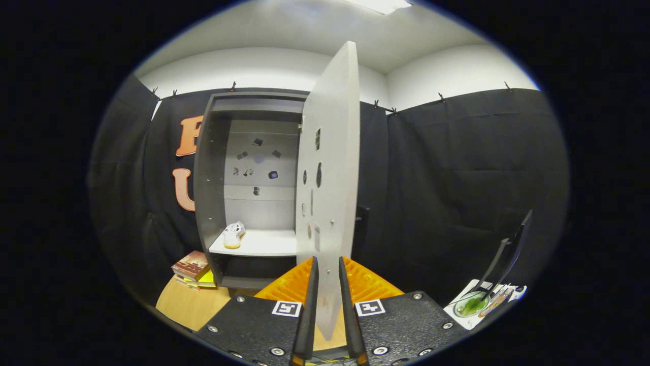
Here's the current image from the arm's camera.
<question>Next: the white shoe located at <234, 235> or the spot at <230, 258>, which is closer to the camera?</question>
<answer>The white shoe located at <234, 235></answer>
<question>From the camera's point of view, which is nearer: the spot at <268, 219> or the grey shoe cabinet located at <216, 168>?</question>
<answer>The grey shoe cabinet located at <216, 168></answer>
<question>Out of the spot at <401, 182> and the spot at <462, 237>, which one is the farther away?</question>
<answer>The spot at <401, 182></answer>
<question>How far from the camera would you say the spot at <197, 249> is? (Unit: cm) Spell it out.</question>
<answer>Seventy-one centimetres</answer>
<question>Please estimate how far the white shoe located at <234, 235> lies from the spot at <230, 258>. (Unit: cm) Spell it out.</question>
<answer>Twenty-five centimetres</answer>
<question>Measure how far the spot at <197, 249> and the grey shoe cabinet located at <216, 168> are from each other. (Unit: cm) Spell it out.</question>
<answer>Sixty-three centimetres</answer>
